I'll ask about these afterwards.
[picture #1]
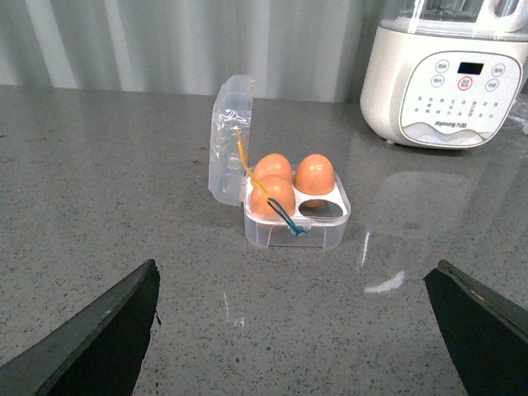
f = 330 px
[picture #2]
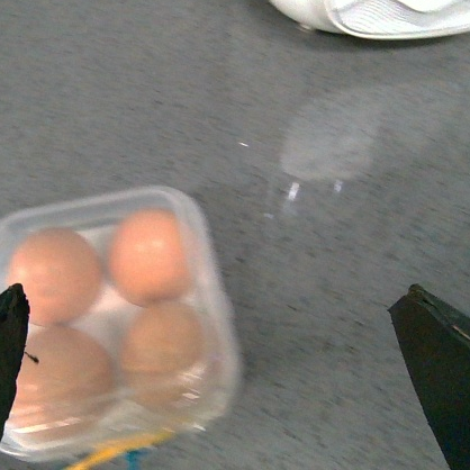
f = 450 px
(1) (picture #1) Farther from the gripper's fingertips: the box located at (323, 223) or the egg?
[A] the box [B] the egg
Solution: [B] the egg
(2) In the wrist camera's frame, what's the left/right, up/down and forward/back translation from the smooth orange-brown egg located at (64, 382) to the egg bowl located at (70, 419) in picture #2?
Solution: 2 millimetres to the right / 13 millimetres down / 0 millimetres back
